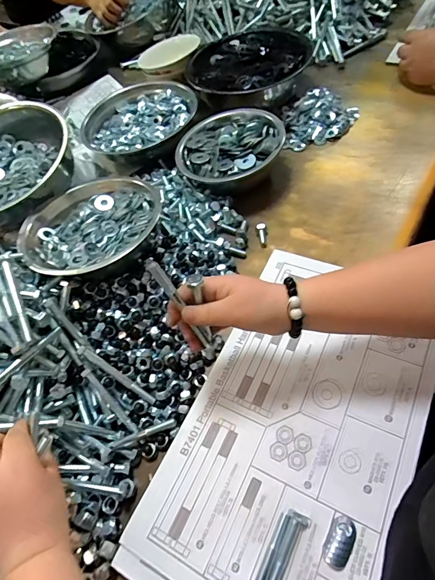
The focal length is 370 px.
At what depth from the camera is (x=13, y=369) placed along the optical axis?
379 mm

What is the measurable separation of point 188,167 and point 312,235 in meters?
0.225

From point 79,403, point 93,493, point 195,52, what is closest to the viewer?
point 93,493

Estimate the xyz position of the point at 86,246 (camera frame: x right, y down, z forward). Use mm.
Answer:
(-162, -53, 455)

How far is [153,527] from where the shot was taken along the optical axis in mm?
355

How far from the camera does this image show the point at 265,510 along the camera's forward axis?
35.0 centimetres

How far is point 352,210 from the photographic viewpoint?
0.553 metres

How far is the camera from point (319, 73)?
78.3 centimetres

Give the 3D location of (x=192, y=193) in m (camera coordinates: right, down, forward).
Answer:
(-0.040, -0.153, 0.582)

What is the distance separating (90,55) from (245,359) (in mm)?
906

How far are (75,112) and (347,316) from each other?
0.819 metres

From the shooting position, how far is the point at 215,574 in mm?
327

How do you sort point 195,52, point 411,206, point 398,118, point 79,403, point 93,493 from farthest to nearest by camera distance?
1. point 195,52
2. point 398,118
3. point 411,206
4. point 79,403
5. point 93,493

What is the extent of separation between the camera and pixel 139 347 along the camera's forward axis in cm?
45.1

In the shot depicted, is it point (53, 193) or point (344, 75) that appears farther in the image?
point (344, 75)

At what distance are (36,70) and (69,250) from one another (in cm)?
63.9

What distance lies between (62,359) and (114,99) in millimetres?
571

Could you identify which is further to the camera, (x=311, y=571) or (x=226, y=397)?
(x=226, y=397)

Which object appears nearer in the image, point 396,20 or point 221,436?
point 221,436

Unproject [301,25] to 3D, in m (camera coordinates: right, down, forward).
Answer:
(0.192, -0.600, 0.837)

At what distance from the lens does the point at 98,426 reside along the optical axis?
1.351 feet

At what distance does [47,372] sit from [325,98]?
674 millimetres

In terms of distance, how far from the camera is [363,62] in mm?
790
